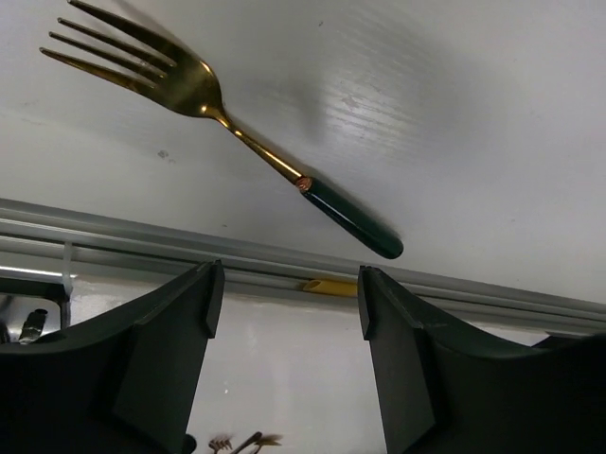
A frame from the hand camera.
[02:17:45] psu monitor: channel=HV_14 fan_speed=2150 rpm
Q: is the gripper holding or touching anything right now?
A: no, nothing, it's open and empty
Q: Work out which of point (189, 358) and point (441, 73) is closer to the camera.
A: point (189, 358)
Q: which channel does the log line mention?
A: HV_14
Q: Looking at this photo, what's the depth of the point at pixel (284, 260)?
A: ~22.5 centimetres
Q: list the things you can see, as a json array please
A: ["gold fork with dark green handle", "pale surface", "metal rails", "yellow piece by the rails", "black gripper fingers", "small dark-handled items at the bottom edge", "shiny metallic thing at the left edge"]
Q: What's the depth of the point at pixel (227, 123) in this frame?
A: ~15.0 centimetres
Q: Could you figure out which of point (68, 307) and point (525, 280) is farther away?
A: point (525, 280)
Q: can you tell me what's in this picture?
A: a gold fork with a dark green handle lies on a pale surface beside some metal rails, with two black gripper fingers reaching in from the bottom.
